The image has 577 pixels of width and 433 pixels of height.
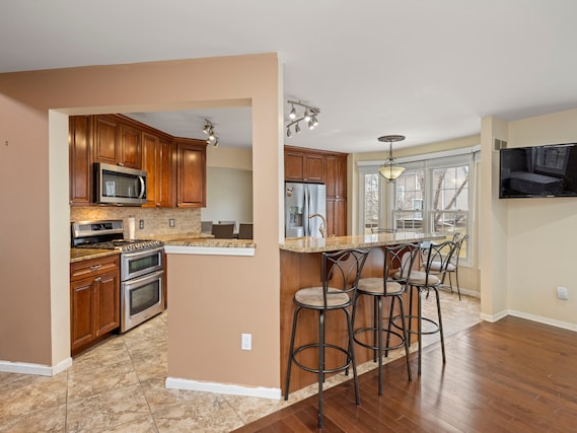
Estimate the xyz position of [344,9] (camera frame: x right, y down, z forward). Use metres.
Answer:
(0.31, -1.13, 1.69)

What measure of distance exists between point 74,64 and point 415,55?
2.53 meters

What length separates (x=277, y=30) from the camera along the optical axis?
6.25 ft

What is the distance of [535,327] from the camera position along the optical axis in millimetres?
3448

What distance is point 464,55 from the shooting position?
219 centimetres

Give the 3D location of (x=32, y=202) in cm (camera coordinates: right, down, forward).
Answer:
(-203, -11, 252)

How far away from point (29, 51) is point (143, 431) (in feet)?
8.58

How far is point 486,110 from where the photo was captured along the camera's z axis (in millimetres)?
3381

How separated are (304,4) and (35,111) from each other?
228 cm

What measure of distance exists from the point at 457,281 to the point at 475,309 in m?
0.68

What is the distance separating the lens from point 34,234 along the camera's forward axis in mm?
2519

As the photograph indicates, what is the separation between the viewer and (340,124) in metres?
3.95

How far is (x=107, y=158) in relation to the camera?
3332mm

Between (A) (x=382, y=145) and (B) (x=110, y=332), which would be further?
(A) (x=382, y=145)

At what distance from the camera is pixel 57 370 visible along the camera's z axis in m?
2.54

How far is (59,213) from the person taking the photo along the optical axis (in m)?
2.57

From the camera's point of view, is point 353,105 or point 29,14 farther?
point 353,105

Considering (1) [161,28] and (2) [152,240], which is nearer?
(1) [161,28]

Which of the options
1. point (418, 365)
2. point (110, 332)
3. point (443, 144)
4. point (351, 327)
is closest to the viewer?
point (351, 327)

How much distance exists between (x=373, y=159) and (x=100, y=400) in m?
5.21

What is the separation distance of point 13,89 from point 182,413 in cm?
280

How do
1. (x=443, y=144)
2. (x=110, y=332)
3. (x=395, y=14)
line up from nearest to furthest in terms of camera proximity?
(x=395, y=14) → (x=110, y=332) → (x=443, y=144)

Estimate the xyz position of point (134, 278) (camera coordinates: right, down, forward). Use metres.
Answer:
(-1.64, 0.66, 3.36)
